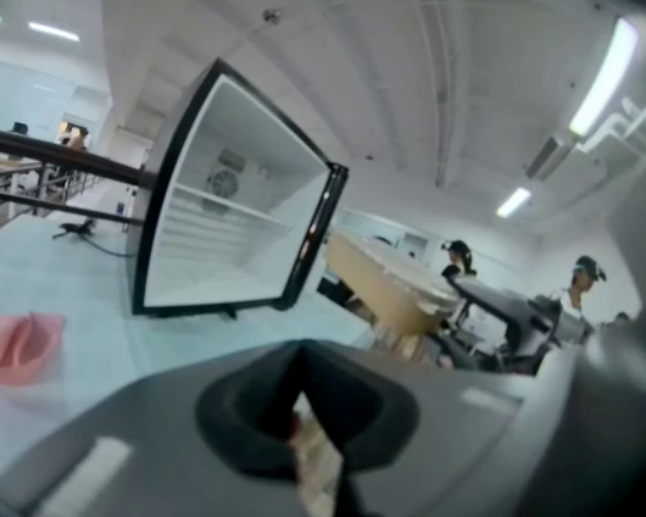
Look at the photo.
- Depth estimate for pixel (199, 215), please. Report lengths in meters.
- I'd estimate 0.417 m.
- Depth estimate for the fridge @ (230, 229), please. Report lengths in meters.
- I'd estimate 0.519 m.
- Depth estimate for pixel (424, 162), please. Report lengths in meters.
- I'd estimate 3.750 m.
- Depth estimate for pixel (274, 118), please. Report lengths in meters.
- I'd estimate 0.288 m.
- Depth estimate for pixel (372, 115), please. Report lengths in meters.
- I'd estimate 2.817 m.
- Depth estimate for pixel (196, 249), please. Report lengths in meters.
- I'd estimate 0.446 m.
